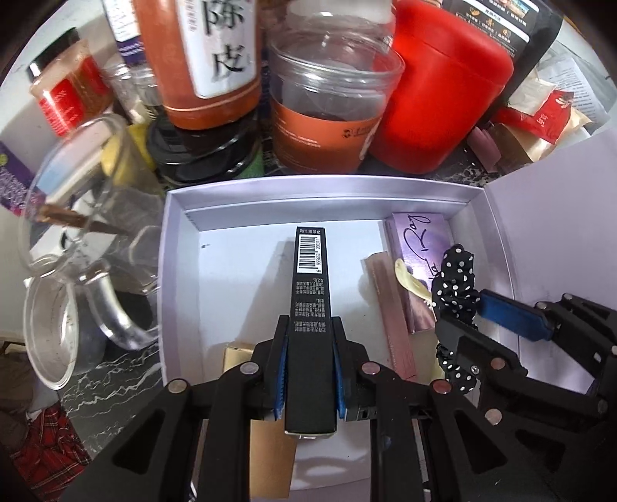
(1) How much distance lies between the cream hair clip at column 411, row 280 and the point at column 390, row 153, point to point in mm? Roughly is fine. Format: JSON
Solution: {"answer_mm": 112}
(2) How much distance lies between the point at column 335, row 457 and the open lavender box at column 328, row 185, point to point in mm? Roughly is fine. Format: JSON
Solution: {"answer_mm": 190}
(3) How much distance lies between the slim pink box at column 390, row 309 and the tan card at column 270, row 460, point to point in mm? Roughly is fine. Format: JSON
Solution: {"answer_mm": 124}
(4) How much distance lies between the long black carton at column 309, row 290 and the point at column 403, row 381, point to point in mm? Roughly is fine. Format: JSON
Solution: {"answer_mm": 61}
(5) How much distance lies between the point at column 292, row 363 and the point at column 279, row 250, point to point in mm? Roughly is fine. Format: JSON
Solution: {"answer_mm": 94}
(6) How much distance lies between the point at column 194, row 73 and the point at column 186, row 179, point to point in mm? Roughly is fine. Format: JSON
Solution: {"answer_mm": 62}
